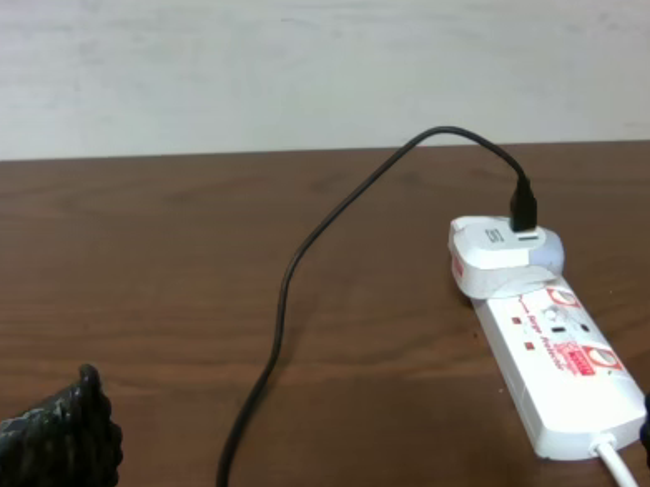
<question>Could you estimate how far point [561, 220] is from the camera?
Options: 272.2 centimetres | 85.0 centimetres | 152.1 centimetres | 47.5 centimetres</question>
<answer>47.5 centimetres</answer>
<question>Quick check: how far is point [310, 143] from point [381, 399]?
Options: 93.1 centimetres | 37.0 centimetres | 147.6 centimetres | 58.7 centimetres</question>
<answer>37.0 centimetres</answer>
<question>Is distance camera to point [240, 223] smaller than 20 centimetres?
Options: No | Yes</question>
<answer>No</answer>
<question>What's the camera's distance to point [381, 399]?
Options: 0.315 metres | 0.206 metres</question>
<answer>0.315 metres</answer>
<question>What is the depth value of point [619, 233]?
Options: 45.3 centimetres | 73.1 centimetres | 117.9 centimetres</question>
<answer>45.3 centimetres</answer>
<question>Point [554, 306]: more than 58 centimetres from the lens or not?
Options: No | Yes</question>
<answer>No</answer>
